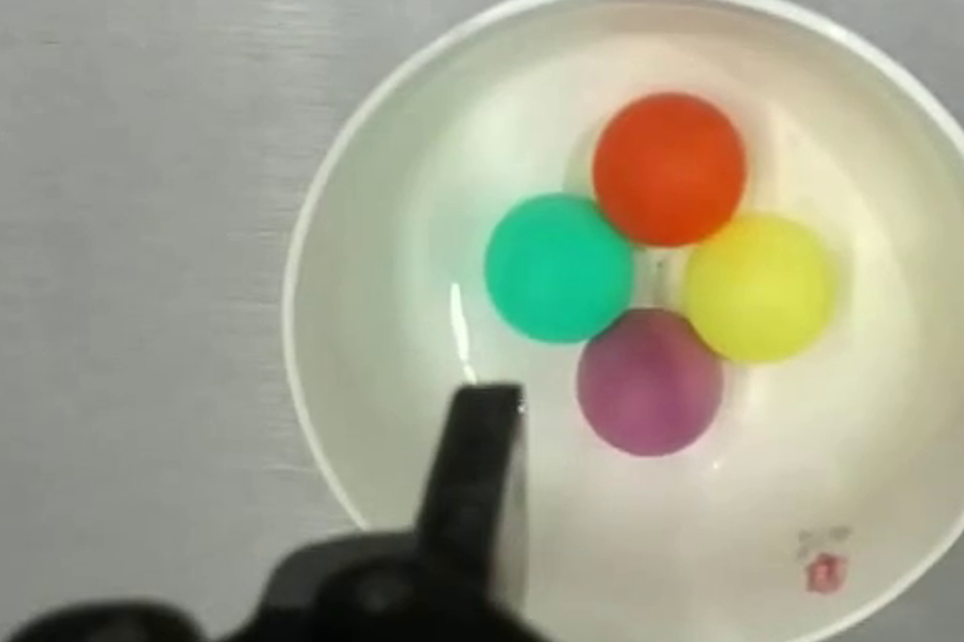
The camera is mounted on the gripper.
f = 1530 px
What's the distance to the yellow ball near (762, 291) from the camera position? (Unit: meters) about 0.388 m
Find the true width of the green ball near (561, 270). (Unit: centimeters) about 3.7 cm
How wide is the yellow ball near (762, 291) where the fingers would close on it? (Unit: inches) about 1.5 in
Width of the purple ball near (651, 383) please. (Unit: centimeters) about 3.6 cm
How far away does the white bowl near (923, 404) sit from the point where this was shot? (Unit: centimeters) about 38.7 cm
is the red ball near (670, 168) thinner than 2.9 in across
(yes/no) yes
